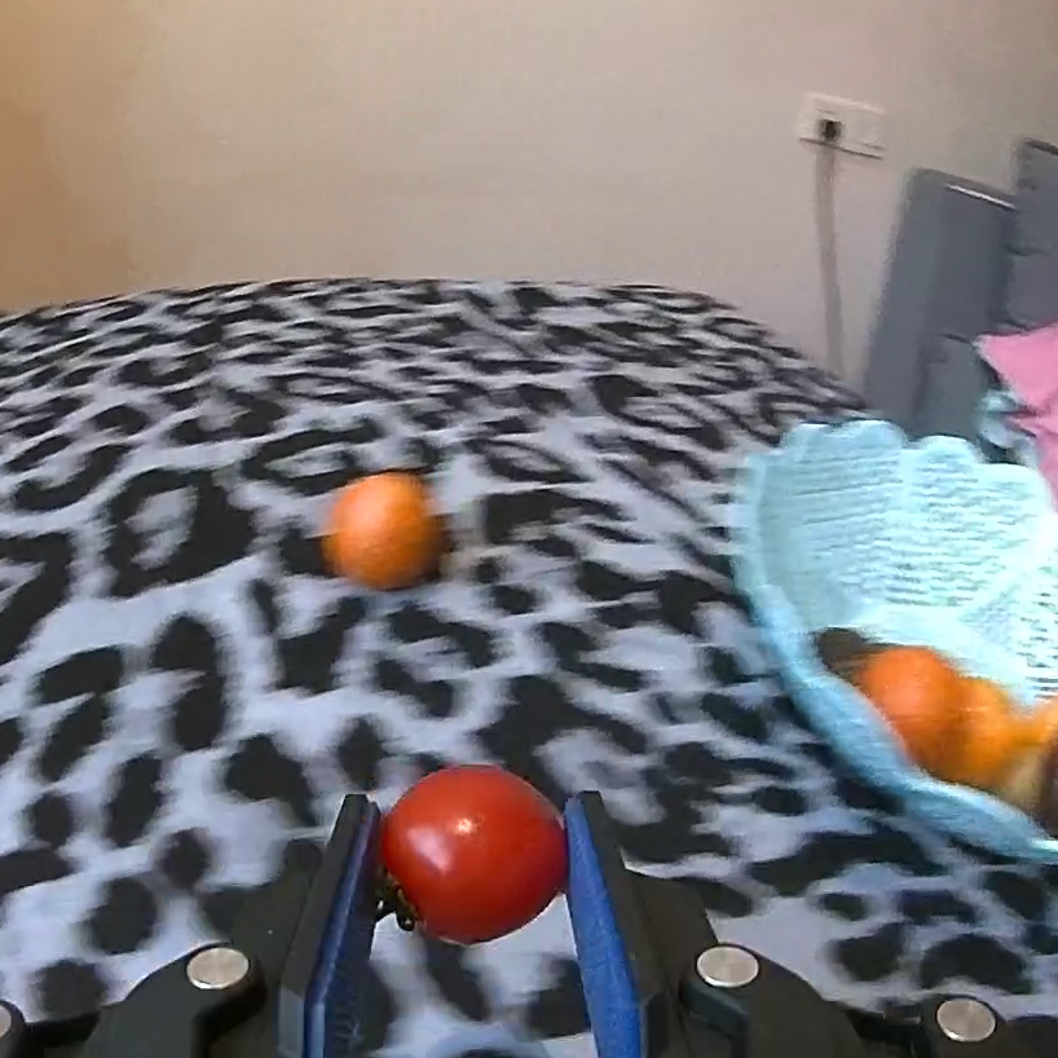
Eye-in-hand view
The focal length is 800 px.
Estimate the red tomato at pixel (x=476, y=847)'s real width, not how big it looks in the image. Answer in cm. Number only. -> 2.6
